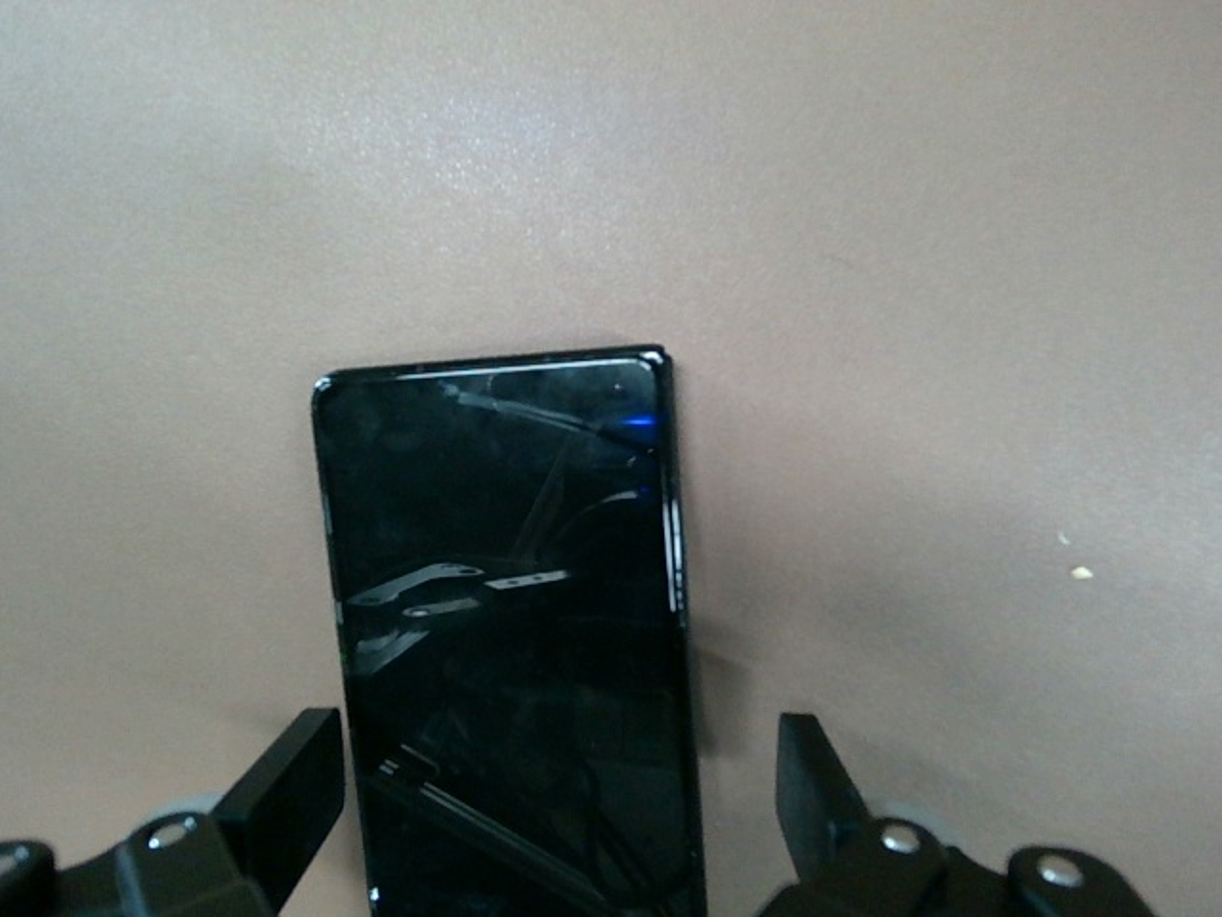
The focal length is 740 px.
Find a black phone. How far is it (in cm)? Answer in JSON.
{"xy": [503, 491], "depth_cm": 14.7}
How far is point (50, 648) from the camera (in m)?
0.167
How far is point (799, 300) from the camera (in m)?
0.150
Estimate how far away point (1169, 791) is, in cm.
15.9
